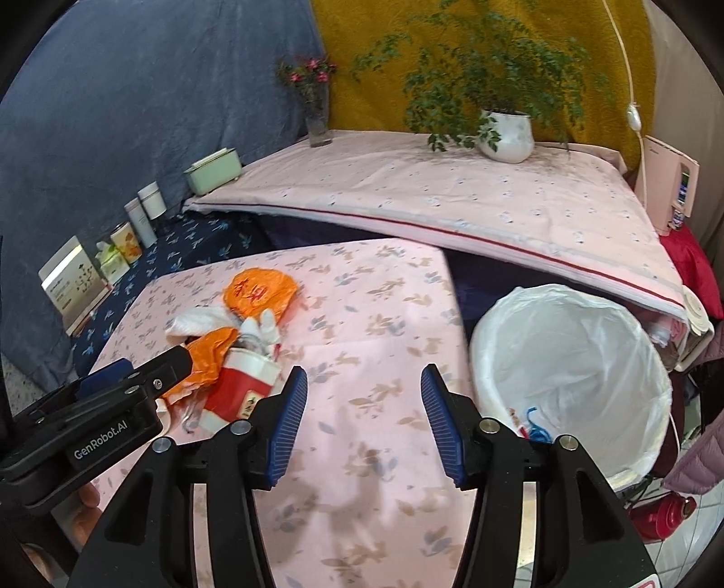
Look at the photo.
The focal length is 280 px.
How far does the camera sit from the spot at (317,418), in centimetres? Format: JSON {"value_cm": 24.9}
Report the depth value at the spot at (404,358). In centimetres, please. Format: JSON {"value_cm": 28.2}
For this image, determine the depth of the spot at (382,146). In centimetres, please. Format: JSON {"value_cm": 82.0}
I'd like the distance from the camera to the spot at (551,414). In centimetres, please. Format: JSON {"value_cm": 37.8}
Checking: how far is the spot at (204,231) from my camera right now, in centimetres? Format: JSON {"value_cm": 74.2}
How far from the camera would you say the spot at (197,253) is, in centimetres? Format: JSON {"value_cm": 67.5}
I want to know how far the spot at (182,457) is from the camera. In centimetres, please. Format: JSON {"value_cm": 6.4}
